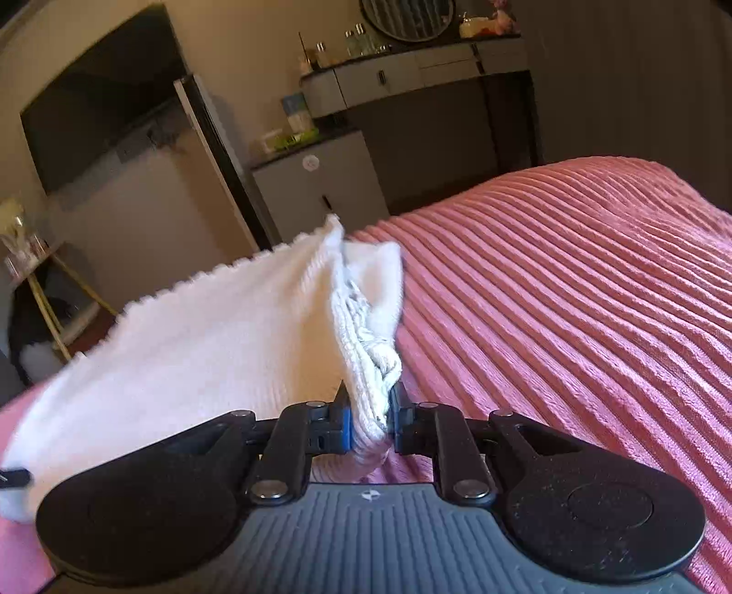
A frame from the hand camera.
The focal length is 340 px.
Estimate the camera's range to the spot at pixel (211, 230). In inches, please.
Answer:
64.2
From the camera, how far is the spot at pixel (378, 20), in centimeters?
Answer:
121.2
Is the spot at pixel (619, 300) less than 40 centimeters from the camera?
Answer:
Yes
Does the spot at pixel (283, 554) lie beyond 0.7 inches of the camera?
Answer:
Yes
